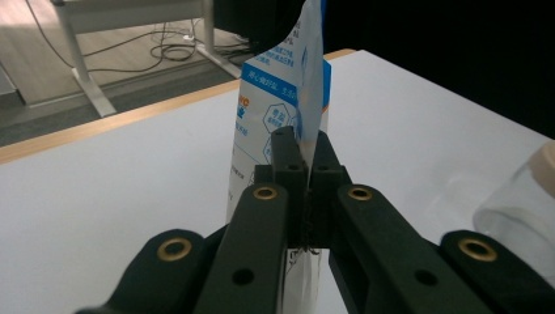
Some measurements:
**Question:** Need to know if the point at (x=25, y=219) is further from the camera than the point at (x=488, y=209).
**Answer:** No

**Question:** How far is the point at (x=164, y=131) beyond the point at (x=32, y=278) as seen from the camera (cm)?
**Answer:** 12.6 cm

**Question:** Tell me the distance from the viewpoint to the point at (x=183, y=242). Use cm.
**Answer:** 6.2 cm

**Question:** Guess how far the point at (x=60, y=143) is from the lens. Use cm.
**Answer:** 29.9 cm

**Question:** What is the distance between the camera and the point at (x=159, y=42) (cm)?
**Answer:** 199.4 cm

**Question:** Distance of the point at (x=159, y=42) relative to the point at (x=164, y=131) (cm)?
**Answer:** 198.3 cm

